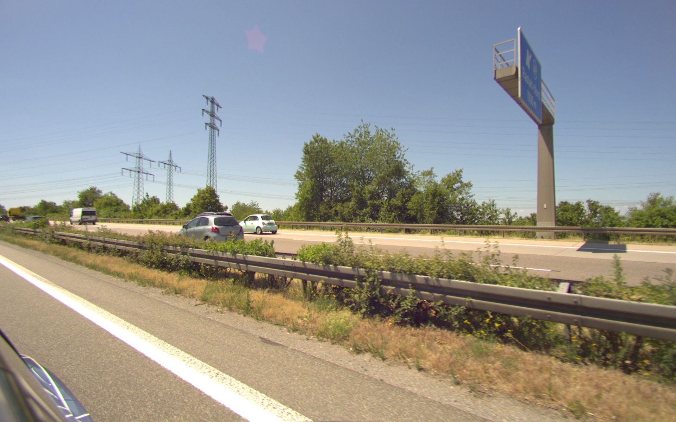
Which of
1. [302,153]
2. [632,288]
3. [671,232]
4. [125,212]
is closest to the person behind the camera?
[632,288]

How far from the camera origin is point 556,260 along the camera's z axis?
11.1 meters

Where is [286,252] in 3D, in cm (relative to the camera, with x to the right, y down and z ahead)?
(-187, 169, 1427)

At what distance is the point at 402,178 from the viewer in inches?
1238

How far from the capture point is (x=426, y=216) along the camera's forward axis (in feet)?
90.6

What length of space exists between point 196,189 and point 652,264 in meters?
51.8

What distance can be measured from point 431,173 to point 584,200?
10.7m

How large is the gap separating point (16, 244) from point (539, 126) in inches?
1159

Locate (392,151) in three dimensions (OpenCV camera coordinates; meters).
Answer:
(5.10, -4.92, 30.27)

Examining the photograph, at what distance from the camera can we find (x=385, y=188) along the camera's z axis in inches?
1264

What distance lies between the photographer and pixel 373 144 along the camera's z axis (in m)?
32.5

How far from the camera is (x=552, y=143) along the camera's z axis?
66.2 feet

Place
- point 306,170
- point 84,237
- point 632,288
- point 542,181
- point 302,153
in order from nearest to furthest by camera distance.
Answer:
point 632,288 → point 84,237 → point 542,181 → point 302,153 → point 306,170

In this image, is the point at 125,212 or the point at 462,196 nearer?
the point at 462,196

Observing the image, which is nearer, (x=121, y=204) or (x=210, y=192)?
(x=210, y=192)

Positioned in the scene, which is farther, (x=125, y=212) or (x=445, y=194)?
(x=125, y=212)

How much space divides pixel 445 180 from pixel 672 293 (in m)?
26.9

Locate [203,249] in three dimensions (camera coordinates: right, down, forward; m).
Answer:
(-3.03, 0.90, 8.22)

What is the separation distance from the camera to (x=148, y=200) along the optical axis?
64.8 metres

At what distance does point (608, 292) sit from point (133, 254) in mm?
11124

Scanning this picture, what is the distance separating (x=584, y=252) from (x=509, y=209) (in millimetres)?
13713

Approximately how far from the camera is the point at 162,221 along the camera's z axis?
4978 centimetres

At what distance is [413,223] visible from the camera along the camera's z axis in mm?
29403
